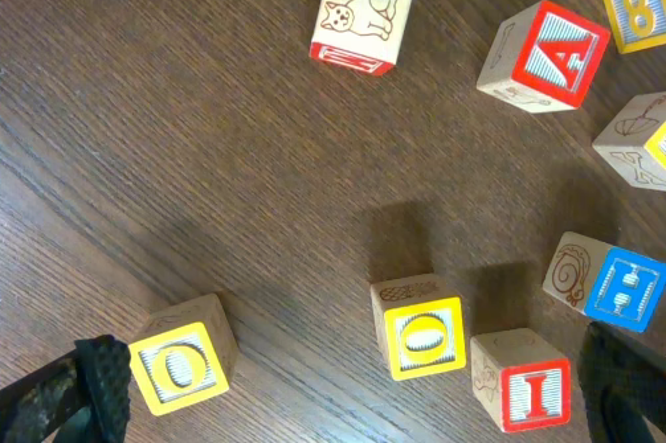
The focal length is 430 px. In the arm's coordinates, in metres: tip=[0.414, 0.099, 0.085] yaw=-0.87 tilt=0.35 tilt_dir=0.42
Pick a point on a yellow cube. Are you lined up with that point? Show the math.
Yellow cube: pixel (415, 302)
Where the gripper would land: (315, 256)
Error right in the image ≈ 0.038 m
Error up in the image ≈ -0.011 m
Image right, in the arm's axes = (cos(yaw), sin(yaw)) = (cos(-0.87), sin(-0.87)) = (0.645, -0.764)
Image up, in the arm's axes = (-sin(yaw), cos(yaw)) = (0.764, 0.645)
Move = error right × image right + error up × image up = 0.038 × (0.645, -0.764) + (-0.011) × (0.764, 0.645) = (0.016, -0.036) m
Target = tip + move = (0.414, 0.099) + (0.016, -0.036) = (0.430, 0.063) m
Length of the move = √(0.016² + (-0.036)²) = 0.039 m
Lined up (within 0.02 m)? 0.039 ≥ 0.02, so no
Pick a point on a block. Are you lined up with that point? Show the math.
Block: pixel (547, 48)
Where the gripper would land: (315, 256)
Error right in the image ≈ 0.084 m
Error up in the image ≈ 0.086 m
Image right, in the arm's axes = (cos(yaw), sin(yaw)) = (cos(-0.87), sin(-0.87)) = (0.645, -0.764)
Image up, in the arm's axes = (-sin(yaw), cos(yaw)) = (0.764, 0.645)
Move = error right × image right + error up × image up = 0.084 × (0.645, -0.764) + 0.086 × (0.764, 0.645) = (0.120, -0.009) m
Target = tip + move = (0.414, 0.099) + (0.120, -0.009) = (0.534, 0.090) m
Length of the move = √(0.120² + (-0.009)²) = 0.120 m
Lined up (within 0.02 m)? 0.120 ≥ 0.02, so no
